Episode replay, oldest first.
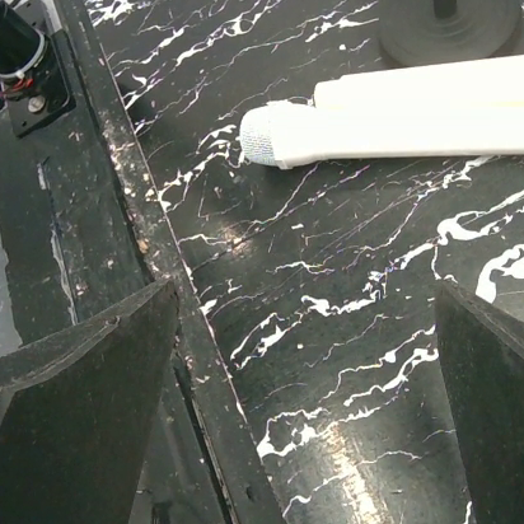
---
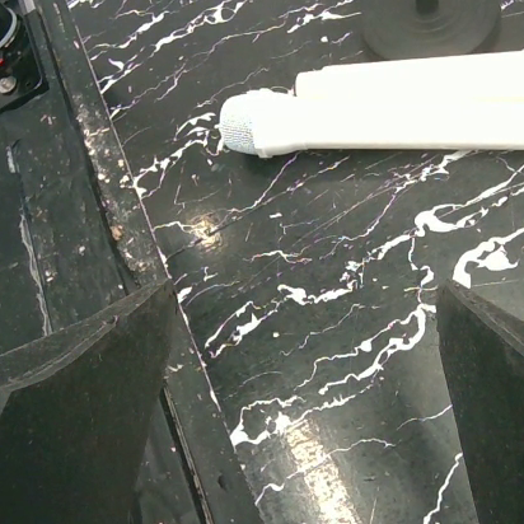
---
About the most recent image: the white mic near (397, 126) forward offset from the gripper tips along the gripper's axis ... 7.4 inches
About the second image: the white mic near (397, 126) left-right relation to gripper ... Right
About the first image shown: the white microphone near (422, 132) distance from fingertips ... 8.5 inches
